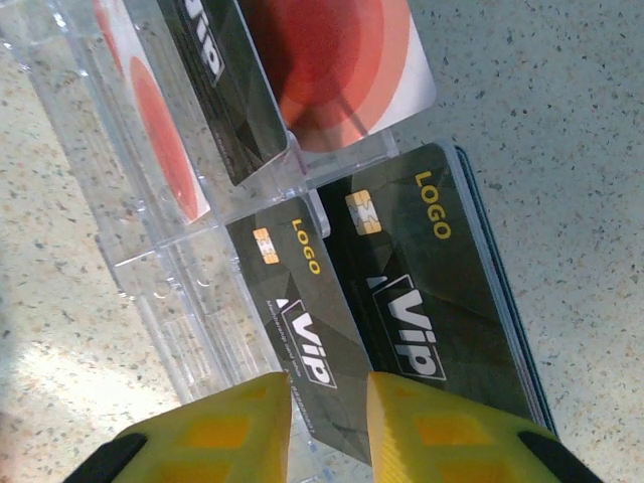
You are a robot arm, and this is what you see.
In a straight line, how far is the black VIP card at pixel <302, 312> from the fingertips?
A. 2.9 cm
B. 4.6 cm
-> A.
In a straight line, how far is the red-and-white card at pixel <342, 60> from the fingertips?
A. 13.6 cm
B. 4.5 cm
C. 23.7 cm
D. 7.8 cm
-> D.
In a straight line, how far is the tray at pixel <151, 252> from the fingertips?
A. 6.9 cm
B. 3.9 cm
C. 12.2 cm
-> C.
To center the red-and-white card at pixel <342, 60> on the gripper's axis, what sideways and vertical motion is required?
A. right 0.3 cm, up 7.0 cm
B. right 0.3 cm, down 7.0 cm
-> A.
